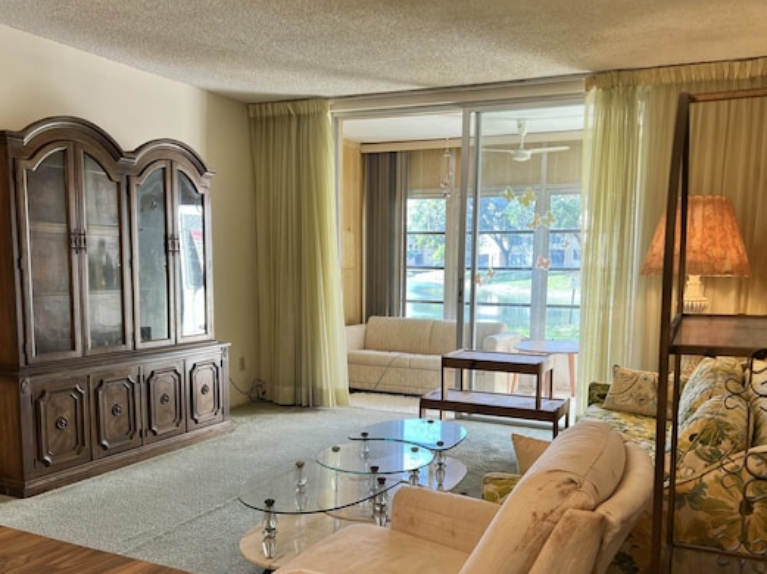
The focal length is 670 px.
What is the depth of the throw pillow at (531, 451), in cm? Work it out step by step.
Endpoints: (522, 434), (522, 475)
Physical size: about 13.3 cm
Size in pixels = 475 - 434 = 41 px
Distance = focal length * physical size / size in pixels = 670 * 13.3 / 41 = 217.3 cm
